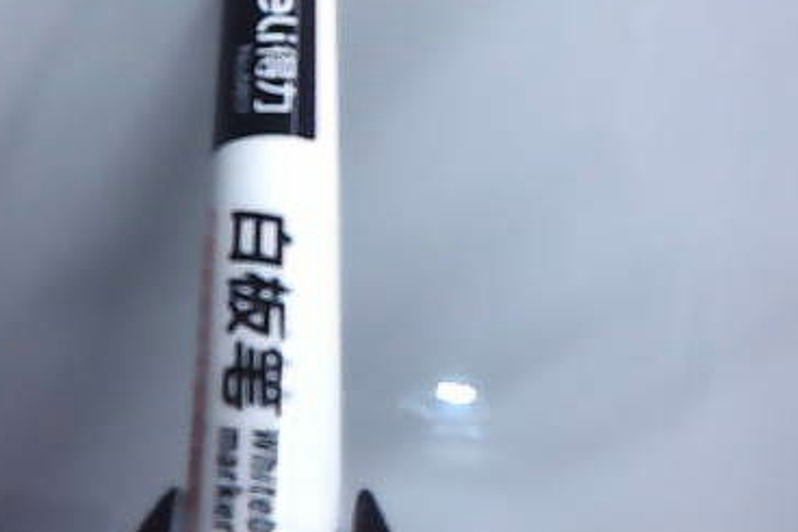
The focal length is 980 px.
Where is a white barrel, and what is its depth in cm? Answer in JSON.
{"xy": [269, 174], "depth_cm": 10.5}
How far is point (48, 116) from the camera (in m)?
0.204
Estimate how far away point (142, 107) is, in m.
0.195
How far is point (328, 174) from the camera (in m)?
0.109
